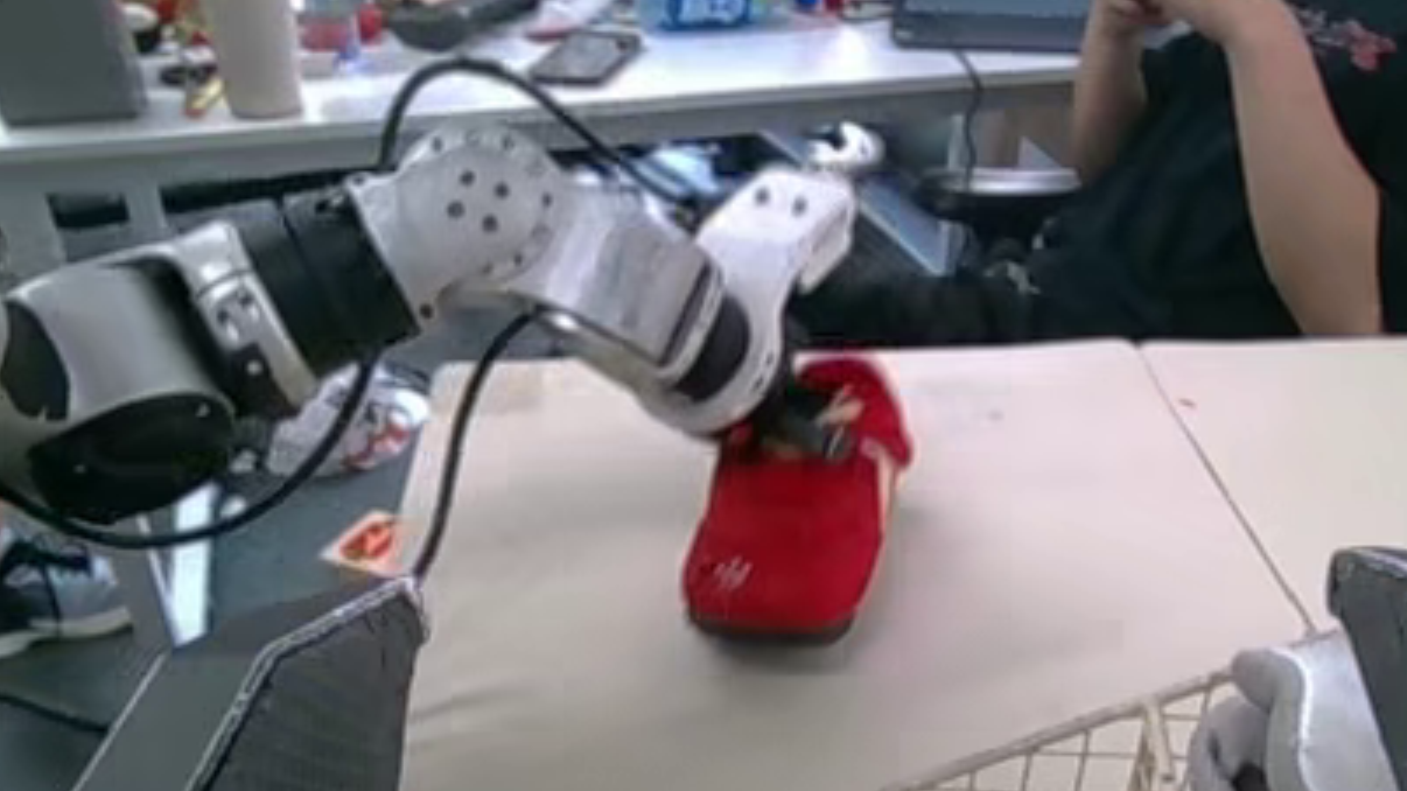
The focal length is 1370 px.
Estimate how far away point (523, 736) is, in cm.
50.9
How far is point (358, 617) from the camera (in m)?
0.09
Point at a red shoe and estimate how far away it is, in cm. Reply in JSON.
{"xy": [782, 554], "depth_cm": 53.1}
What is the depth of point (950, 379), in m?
0.76
